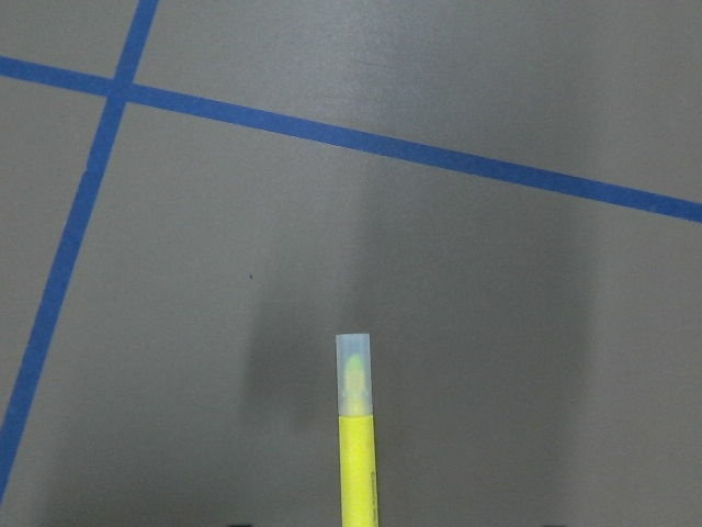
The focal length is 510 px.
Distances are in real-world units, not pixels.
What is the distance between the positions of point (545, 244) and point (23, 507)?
0.269m

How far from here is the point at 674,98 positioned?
0.267 metres

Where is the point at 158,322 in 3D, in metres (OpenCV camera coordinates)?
(-0.090, 0.028, 0.237)

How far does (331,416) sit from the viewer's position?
0.234 metres

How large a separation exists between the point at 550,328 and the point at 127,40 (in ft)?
0.846

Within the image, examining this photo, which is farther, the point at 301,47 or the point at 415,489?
the point at 301,47

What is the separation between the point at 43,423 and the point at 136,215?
4.04 inches

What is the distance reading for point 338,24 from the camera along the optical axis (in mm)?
267

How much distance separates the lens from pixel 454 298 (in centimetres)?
24.6

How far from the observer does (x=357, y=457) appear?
226 millimetres

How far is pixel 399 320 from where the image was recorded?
0.796ft

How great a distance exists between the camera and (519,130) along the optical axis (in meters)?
0.262

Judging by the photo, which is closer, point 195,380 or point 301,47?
point 195,380

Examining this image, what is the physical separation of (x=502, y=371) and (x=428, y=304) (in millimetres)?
47

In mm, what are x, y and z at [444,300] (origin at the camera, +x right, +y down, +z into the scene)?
(45, 19, 245)

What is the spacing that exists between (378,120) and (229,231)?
3.70 inches

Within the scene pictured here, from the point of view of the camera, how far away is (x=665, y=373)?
0.242 m

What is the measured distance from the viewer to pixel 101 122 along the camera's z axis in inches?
9.93

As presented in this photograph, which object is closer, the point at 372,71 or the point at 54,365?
the point at 54,365

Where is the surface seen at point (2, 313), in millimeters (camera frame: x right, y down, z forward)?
(-162, 24, 234)

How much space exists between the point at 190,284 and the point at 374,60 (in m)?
0.148
